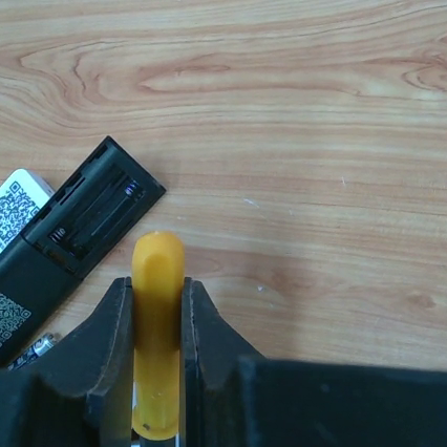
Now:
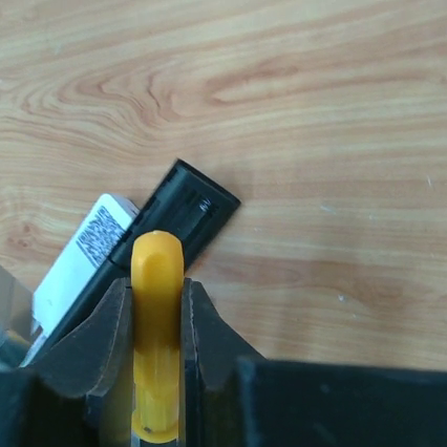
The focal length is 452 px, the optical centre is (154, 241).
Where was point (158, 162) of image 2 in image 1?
[80, 143]
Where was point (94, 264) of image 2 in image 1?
[1, 244]
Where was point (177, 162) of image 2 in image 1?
[108, 139]
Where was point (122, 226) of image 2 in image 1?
[37, 203]
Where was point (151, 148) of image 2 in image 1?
[73, 129]
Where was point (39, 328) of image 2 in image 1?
out of view
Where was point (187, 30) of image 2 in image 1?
[120, 16]
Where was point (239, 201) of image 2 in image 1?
[164, 189]
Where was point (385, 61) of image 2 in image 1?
[309, 71]
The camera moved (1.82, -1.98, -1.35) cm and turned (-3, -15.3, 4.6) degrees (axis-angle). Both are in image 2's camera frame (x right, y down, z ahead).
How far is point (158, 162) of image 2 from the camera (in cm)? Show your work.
Same point in image 1: (80, 143)
Lens distortion: small
Corrected for the turn = (80, 143) rotated by (3, 15.3, -4.6) degrees = (193, 120)
Shift in y = 120 - 162 = -42 px
Pixels from centre = 120 - 241 = -121 px
Depth = (focal length * move down - pixels from centre * move ahead) / shift = (452 * (-1.98) - (-121) * (-1.35)) / (-42) = (-894.96 - 163.35) / (-42) = -1058.31 / (-42) = 25.2 cm
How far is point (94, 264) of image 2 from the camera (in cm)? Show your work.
Same point in image 1: (1, 244)
Lens distortion: small
Corrected for the turn = (1, 244) rotated by (3, 15.3, -4.6) degrees = (127, 228)
Shift in y = 228 - 264 = -36 px
Pixels from centre = 228 - 241 = -13 px
Depth = (focal length * move down - pixels from centre * move ahead) / shift = (452 * (-1.98) - (-13) * (-1.35)) / (-36) = (-894.96 - 17.55) / (-36) = -912.51 / (-36) = 25.3 cm
